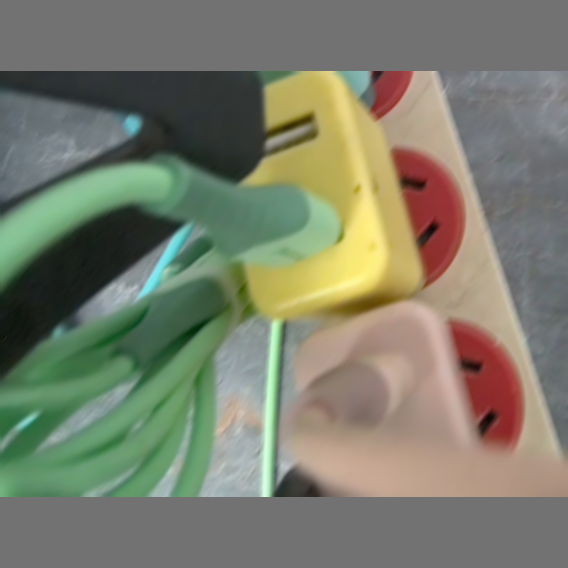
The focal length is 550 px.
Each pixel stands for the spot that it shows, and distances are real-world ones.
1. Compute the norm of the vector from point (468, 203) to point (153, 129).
3 in.
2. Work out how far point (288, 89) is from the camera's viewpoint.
4 in.
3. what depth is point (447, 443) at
3 in.
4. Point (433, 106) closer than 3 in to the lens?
No.
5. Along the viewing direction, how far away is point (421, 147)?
6 in.
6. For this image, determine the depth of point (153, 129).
3 in.
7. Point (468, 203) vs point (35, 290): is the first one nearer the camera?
No.
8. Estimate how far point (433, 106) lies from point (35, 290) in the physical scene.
4 in.
